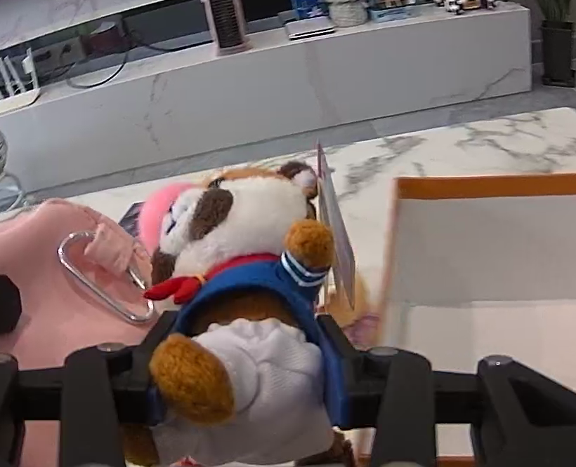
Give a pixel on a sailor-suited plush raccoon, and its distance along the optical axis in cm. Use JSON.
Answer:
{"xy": [245, 234], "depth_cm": 14.3}

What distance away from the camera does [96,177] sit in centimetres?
163.4

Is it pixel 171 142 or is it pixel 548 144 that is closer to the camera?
pixel 548 144

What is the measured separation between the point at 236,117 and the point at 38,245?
146.7 cm

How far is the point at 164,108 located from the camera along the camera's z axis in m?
1.533

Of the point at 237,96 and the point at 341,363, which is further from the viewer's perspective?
the point at 237,96

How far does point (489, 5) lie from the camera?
148.9cm

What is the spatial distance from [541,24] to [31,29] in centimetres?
177.3

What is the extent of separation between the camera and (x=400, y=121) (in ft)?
5.171

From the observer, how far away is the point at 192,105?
1538 millimetres

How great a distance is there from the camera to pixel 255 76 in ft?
4.939

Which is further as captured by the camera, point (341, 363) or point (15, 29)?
point (15, 29)

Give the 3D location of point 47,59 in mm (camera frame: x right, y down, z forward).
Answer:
(-826, -598, 1613)

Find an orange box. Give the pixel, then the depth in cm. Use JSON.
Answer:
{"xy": [574, 185], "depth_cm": 30.3}

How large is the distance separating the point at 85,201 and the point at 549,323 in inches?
21.56

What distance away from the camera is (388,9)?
1505 mm

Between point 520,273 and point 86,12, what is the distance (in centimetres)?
167.2

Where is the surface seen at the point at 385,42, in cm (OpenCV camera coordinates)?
(29.7, -56.5, 148.4)

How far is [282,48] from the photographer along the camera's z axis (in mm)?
1468
